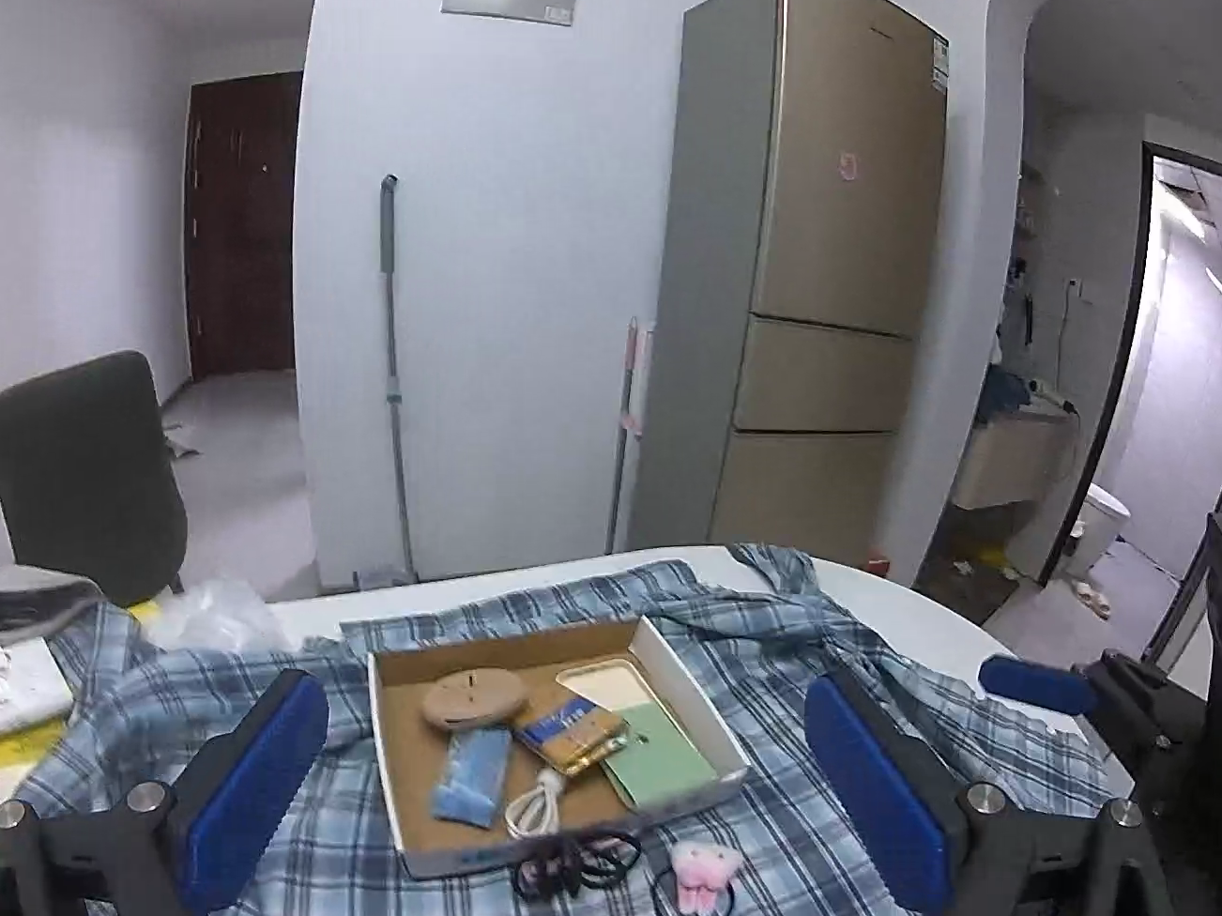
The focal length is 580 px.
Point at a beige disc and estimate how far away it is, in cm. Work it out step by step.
Pixel: (474, 700)
Edge pixels: (421, 706), (529, 690)
Span in the image = √((529 − 421)² + (706 − 690)²) = 109 px
Real span ≈ 8.0 cm
Distance = focal length × real span ÷ span in the image = 580 × 8.0 ÷ 109 = 42.6 cm
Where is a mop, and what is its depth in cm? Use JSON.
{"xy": [394, 372], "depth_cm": 136.3}
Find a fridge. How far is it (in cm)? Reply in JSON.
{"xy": [812, 250], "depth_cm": 101.2}
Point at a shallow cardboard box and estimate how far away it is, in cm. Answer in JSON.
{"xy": [685, 683], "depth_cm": 44.1}
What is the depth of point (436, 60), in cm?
103.9
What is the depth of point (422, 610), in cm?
55.0
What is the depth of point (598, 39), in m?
1.102
